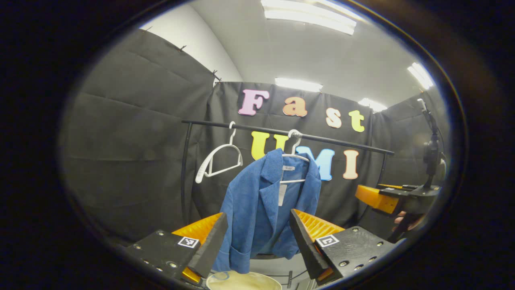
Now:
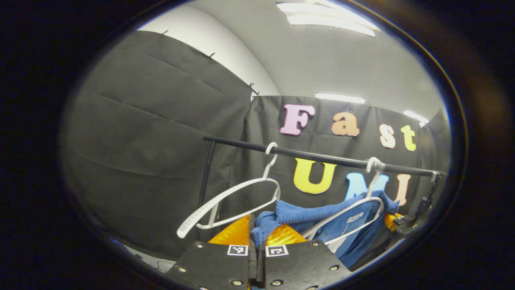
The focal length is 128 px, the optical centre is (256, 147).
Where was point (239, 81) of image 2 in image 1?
[204, 69]
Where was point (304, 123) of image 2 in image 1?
[259, 105]
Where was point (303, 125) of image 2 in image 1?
[258, 106]
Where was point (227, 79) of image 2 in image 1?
[193, 67]
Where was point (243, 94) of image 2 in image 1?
[207, 80]
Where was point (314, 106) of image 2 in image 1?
[269, 91]
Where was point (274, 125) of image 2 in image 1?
[233, 107]
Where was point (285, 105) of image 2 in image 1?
[244, 90]
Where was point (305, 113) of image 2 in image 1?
[261, 97]
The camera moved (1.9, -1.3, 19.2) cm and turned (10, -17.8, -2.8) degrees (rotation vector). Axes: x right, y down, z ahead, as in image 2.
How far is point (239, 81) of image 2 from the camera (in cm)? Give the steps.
Match in image 1: (204, 69)
Lens distortion: too large to triangulate
Estimated depth ≈ 120.6 cm
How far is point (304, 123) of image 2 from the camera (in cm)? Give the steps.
Match in image 1: (259, 105)
Lens distortion: too large to triangulate
Estimated depth ≈ 100.5 cm
